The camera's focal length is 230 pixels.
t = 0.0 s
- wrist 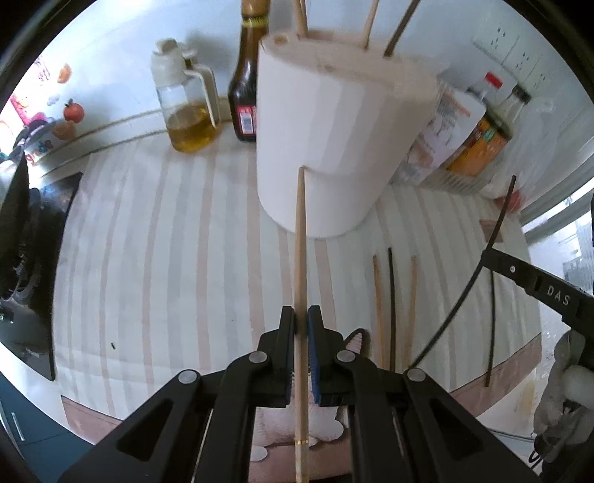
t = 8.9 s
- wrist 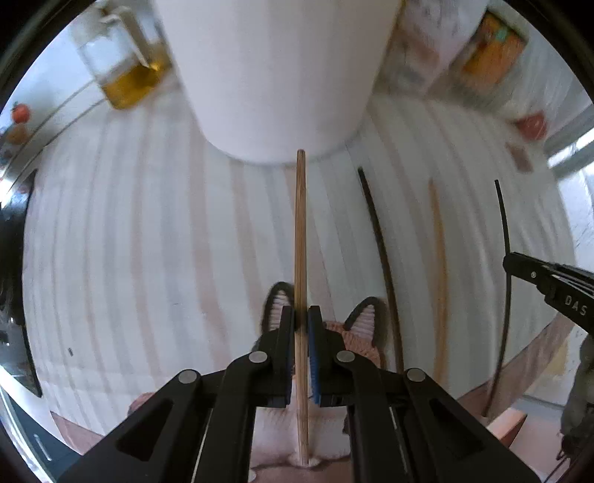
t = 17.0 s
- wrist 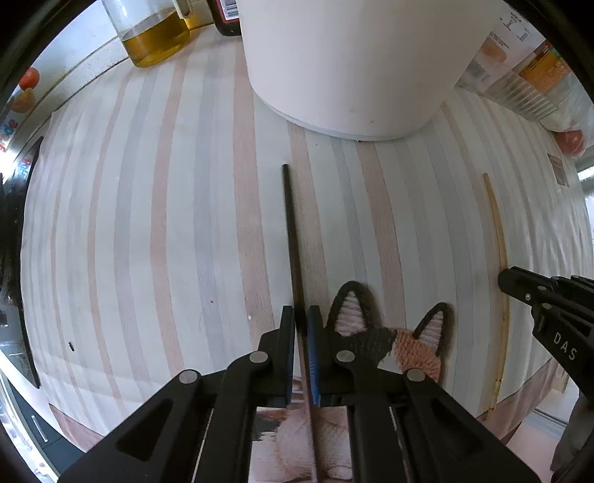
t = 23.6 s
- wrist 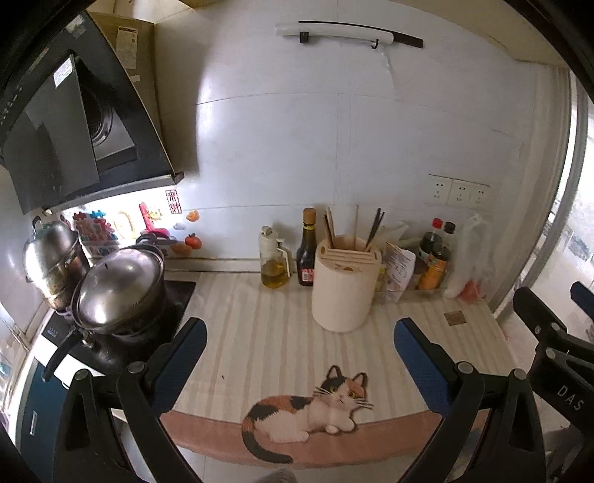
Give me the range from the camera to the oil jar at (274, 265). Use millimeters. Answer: Approx. 632 mm.
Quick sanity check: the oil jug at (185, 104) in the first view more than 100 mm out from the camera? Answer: Yes.
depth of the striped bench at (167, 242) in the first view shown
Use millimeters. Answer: Approx. 281 mm.
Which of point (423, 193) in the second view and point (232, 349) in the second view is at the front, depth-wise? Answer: Point (232, 349) in the second view.
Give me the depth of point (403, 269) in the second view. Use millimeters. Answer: Approx. 206 mm.
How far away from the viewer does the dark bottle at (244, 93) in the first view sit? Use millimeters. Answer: Approx. 238 mm.
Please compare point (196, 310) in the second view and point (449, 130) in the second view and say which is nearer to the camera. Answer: Point (196, 310) in the second view.
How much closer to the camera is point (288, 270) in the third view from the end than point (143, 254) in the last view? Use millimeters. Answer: 357 mm.
